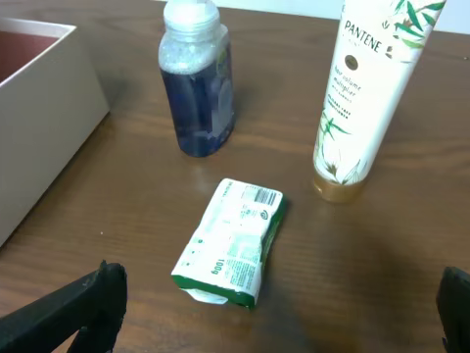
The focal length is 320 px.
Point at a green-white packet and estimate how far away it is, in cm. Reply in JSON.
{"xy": [218, 269], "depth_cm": 19.7}
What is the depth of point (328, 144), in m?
0.24
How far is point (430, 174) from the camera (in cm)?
30.7
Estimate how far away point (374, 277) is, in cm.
23.2
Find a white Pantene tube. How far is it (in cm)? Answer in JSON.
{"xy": [386, 25], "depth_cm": 16.5}
